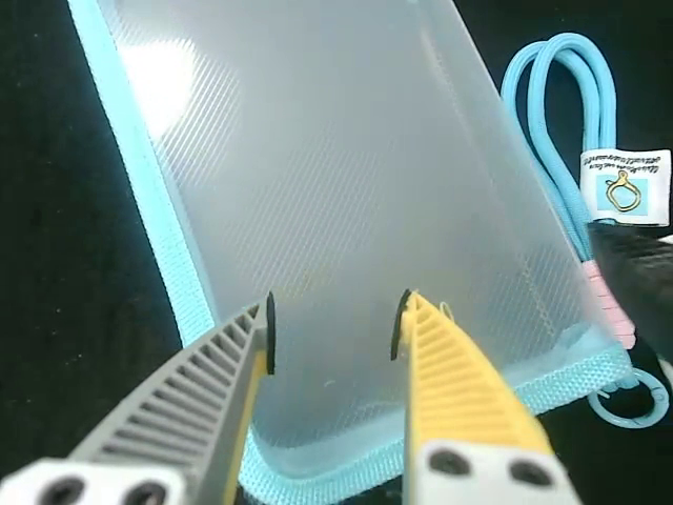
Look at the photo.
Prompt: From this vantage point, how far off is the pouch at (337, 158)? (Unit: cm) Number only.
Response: 17.2

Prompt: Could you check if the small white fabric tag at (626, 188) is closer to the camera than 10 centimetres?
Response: No.

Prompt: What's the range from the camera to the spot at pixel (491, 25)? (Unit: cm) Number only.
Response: 20.4

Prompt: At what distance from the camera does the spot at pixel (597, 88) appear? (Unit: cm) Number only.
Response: 19.9

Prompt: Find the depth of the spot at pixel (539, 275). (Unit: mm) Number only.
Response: 168

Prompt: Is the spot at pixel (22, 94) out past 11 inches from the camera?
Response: No.

